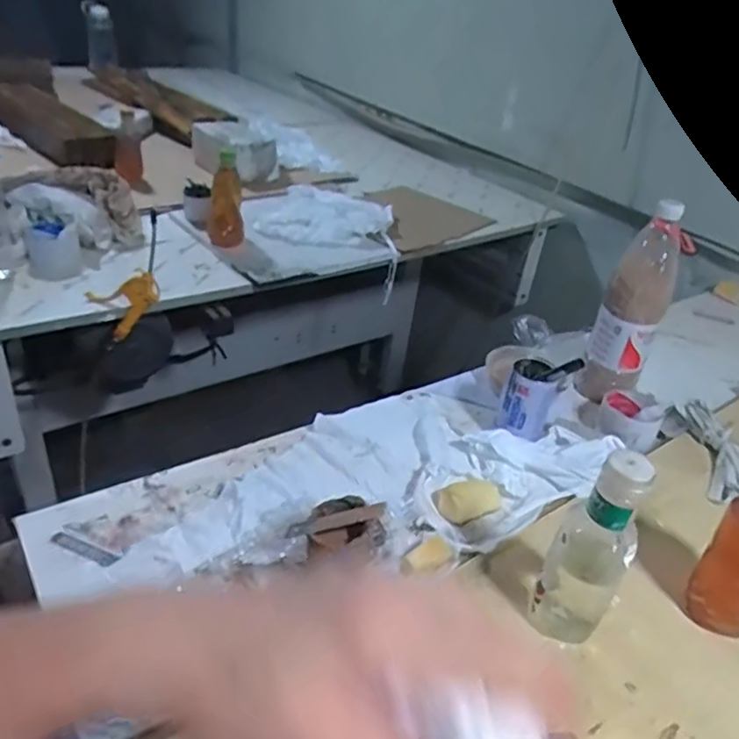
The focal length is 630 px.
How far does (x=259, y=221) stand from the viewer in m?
1.299

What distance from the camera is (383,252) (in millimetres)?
1268

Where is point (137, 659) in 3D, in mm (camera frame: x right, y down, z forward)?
(-78, 97, 212)

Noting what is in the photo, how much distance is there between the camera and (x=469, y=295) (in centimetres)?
176.5

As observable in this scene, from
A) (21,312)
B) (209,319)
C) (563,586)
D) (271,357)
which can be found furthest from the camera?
(271,357)

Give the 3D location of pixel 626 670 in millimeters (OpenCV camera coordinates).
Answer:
(238, 280, 586)

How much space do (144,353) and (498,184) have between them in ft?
3.566

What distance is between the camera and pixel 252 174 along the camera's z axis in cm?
154.1

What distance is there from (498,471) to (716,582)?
25.8cm

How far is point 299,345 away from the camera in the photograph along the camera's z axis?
1.862 m

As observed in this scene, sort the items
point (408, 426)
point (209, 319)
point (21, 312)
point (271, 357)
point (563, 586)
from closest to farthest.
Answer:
point (563, 586) → point (408, 426) → point (21, 312) → point (209, 319) → point (271, 357)

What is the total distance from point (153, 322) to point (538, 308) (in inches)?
42.98

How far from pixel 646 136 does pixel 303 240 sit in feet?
2.518

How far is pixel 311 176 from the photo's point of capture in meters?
1.699

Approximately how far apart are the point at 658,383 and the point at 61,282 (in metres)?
1.026

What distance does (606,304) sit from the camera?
0.900 m

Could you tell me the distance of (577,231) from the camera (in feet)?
5.415

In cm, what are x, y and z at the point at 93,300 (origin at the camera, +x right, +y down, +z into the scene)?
(-44.1, -11.0, 100.9)

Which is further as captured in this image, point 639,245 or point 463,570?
point 639,245

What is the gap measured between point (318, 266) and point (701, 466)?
0.709 metres

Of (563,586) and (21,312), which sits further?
(21,312)

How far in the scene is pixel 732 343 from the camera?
1.168 meters

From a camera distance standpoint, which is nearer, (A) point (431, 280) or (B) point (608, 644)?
(B) point (608, 644)
